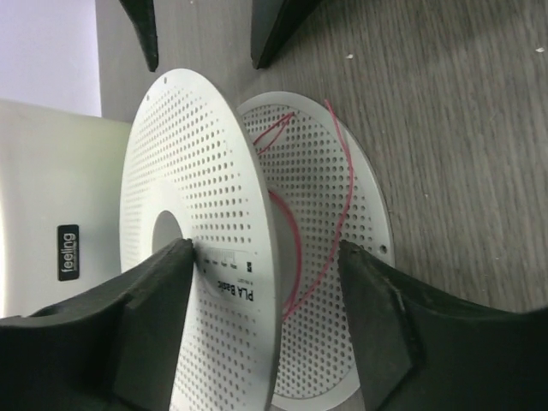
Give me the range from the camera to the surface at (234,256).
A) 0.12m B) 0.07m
A) 0.12m
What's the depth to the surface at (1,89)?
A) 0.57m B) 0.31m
A) 0.57m
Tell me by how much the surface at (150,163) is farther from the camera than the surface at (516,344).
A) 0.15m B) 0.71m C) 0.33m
A) 0.15m
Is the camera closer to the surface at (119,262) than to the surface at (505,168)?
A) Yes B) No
B) No
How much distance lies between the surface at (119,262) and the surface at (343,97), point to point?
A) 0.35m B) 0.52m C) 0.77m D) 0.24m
D) 0.24m
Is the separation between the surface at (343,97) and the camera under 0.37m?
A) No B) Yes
B) Yes
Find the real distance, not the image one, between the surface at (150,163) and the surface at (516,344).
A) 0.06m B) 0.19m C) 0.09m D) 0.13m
B) 0.19m
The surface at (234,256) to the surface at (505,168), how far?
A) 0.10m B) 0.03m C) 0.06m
A) 0.10m
